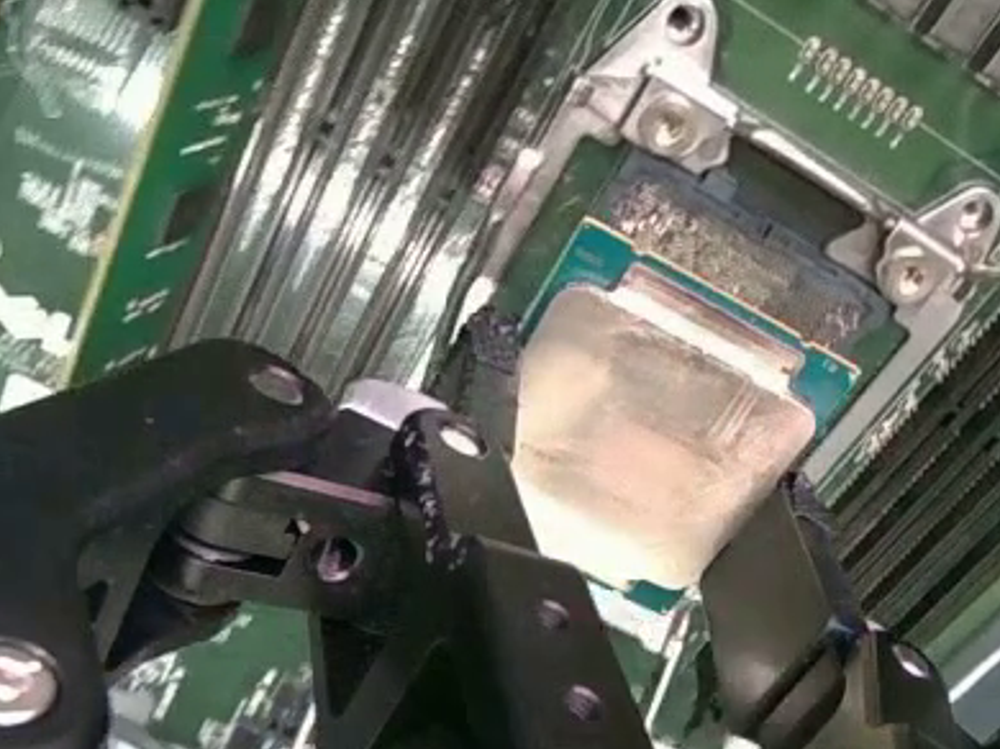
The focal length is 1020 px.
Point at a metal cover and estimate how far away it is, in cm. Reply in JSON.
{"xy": [662, 421], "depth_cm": 14.3}
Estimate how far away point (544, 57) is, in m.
0.150
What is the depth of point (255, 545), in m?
0.101
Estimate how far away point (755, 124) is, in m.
0.151
